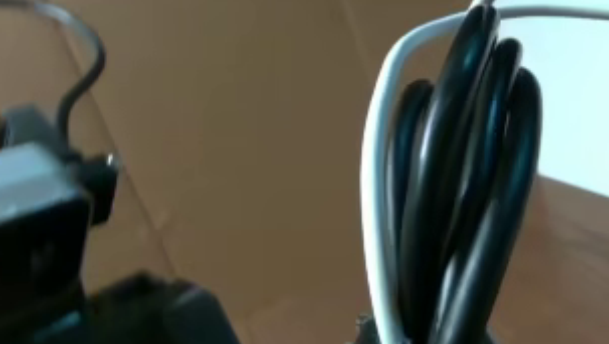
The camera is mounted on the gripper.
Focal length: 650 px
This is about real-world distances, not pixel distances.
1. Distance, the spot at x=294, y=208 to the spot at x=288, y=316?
0.167m
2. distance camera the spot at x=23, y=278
0.197m
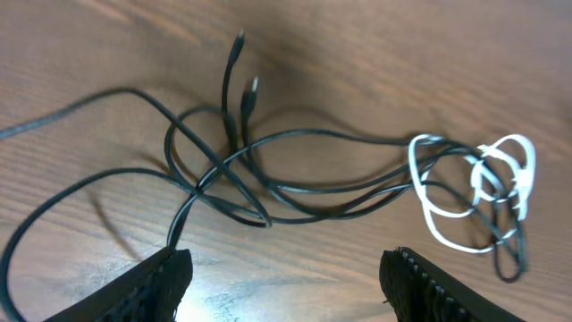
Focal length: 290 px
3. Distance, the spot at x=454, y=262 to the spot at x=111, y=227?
0.323m
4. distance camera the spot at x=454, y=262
0.296m
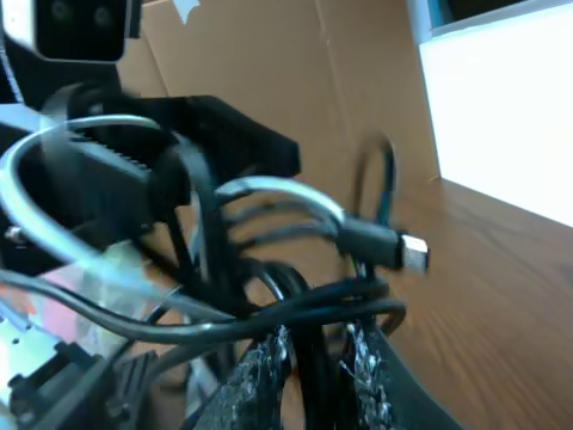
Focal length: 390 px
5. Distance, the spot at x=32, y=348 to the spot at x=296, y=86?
0.731m
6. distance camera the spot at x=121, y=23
0.182m
